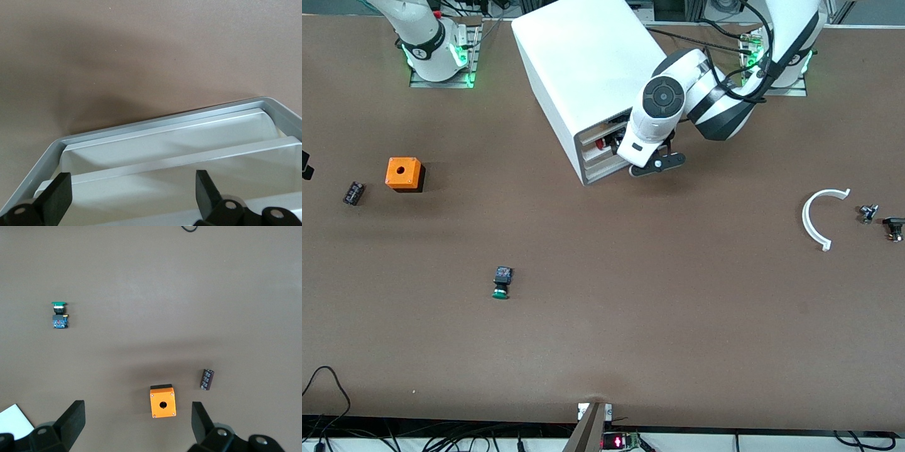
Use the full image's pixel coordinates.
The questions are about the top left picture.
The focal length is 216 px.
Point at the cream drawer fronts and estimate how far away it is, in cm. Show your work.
Pixel: (180, 142)
Endpoints: (59, 160), (272, 122)
Span in pixels = sqrt((272 - 59)^2 + (160 - 122)^2) = 216 px
Physical span: about 25.1 cm
Depth = focal length * physical span / span in pixels = 216 * 25.1 / 216 = 25.1 cm
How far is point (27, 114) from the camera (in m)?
0.283
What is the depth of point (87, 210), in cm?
20.3
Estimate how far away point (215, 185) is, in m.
0.191
